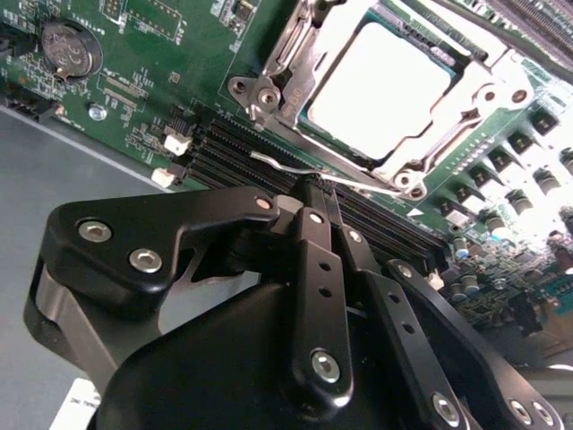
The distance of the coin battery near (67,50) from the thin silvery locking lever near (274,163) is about 95 mm.
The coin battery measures 23 mm across.
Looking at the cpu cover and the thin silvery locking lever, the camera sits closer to the cpu cover.
